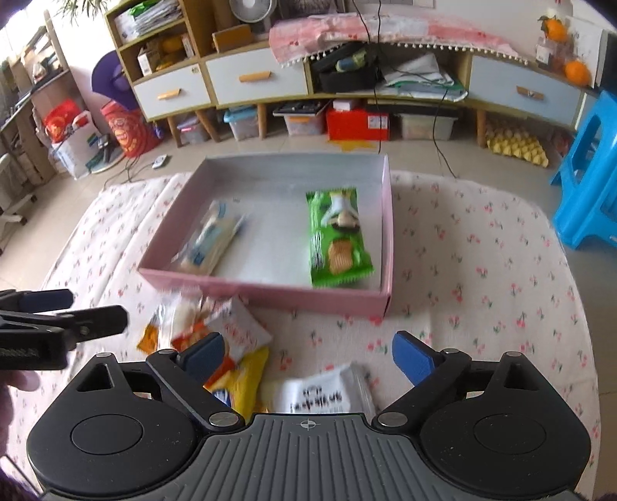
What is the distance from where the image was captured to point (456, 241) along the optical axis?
292 millimetres

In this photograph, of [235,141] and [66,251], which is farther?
[235,141]

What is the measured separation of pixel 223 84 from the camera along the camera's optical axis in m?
0.882

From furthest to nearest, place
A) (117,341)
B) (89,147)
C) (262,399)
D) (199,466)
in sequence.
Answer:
(89,147) → (117,341) → (262,399) → (199,466)

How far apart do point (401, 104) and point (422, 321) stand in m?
0.864

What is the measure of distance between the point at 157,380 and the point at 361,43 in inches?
38.73

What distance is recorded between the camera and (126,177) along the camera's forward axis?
1.152 metres

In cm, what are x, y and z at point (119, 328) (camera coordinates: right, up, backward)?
(-12.1, -4.0, -15.1)

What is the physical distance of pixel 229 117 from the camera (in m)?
1.036

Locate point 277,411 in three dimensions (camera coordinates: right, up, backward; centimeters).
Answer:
(-2.6, -11.7, -20.9)

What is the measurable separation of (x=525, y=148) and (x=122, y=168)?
1889 mm

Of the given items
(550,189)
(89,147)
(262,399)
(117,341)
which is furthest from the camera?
(89,147)

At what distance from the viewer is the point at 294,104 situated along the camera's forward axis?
0.952 metres

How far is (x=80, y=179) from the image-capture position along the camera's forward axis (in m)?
1.354

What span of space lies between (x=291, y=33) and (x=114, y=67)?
0.853 m

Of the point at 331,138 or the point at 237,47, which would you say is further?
the point at 331,138

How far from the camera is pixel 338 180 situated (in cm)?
36.6

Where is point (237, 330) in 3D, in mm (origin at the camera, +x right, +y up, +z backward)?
(-60, -54, -231)

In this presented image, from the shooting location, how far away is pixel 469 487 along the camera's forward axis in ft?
0.107

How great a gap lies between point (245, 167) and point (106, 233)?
10.25 inches

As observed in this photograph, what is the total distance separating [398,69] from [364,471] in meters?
1.043

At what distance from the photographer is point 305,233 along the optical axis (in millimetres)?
324

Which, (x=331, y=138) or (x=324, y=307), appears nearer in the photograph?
(x=324, y=307)
